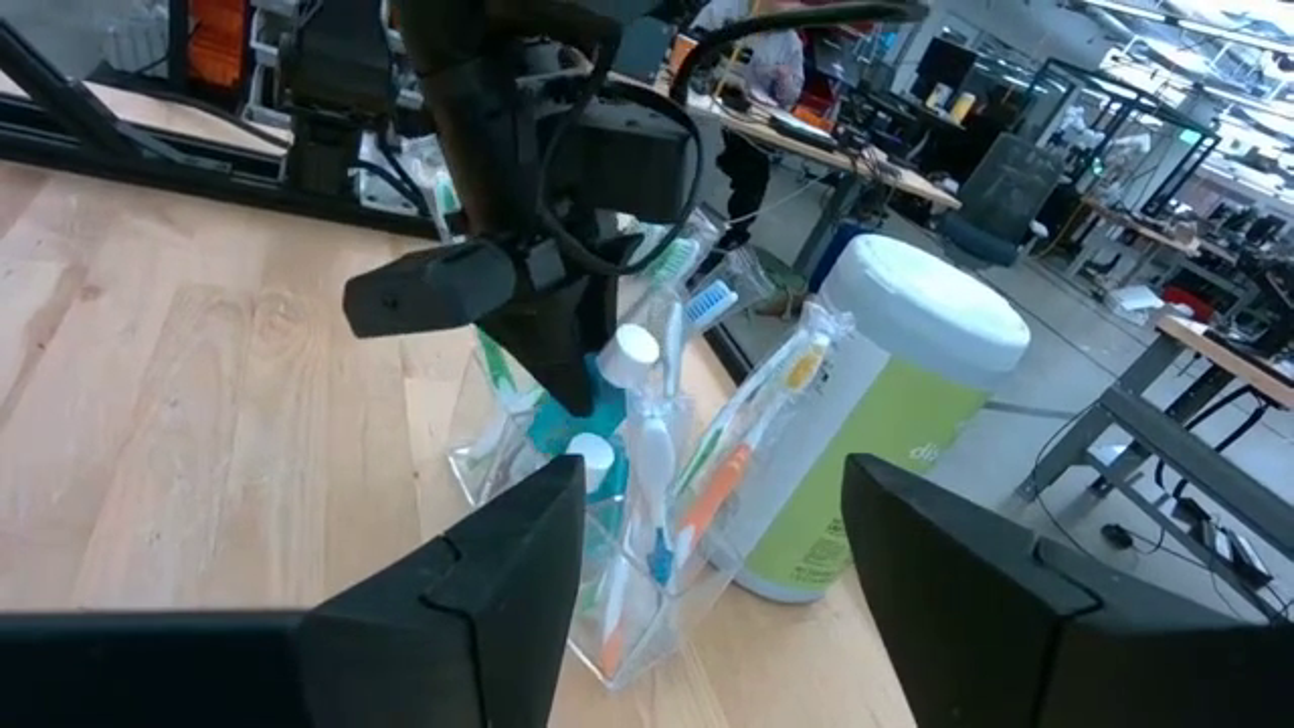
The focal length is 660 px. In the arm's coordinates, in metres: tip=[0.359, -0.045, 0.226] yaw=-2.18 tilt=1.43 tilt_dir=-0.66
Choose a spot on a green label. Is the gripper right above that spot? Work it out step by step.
Green label: at (888, 405)
Going straight down, the gripper lands: below the picture
Gap right in the picture ≈ 0.140 m
Gap up in the picture ≈ 0.194 m
Picture right, in the arm's axes = (cos(yaw), sin(yaw)) = (cos(-2.18), sin(-2.18)) = (-0.572, -0.820)
Picture up, in the arm's axes = (-sin(yaw), cos(yaw)) = (0.820, -0.572)
Move = gap right × picture right + gap up × picture up = 0.140 × (-0.572, -0.820) + 0.194 × (0.820, -0.572) = (0.079, -0.226) m
Target = tip + move = (0.359, -0.045) + (0.079, -0.226) = (0.438, -0.271) m
Length of the move = √(0.079² + (-0.226)²) = 0.239 m
Lined up (within 0.02 m)? 0.239 ≥ 0.02, so no
